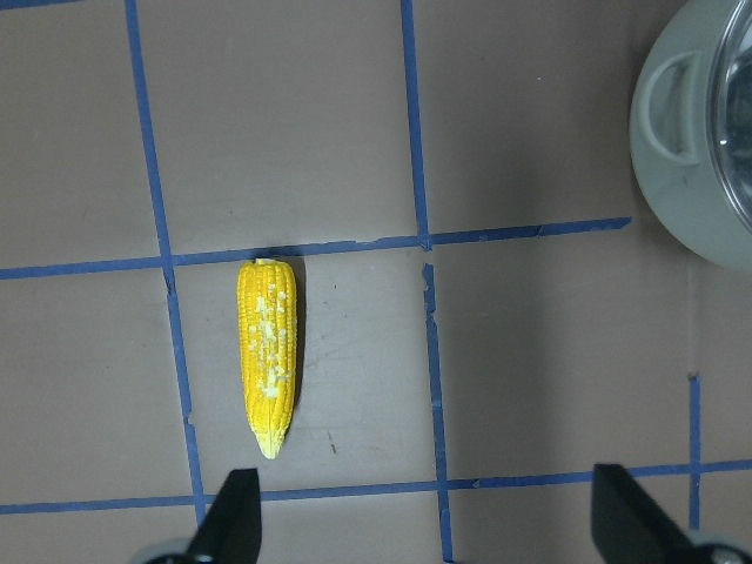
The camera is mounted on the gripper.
When swapping the corn and the lid, which object travels toward the left of the frame: the lid or the corn?
The lid
Is the lid's pixel x-coordinate greater than half the image width?
Yes
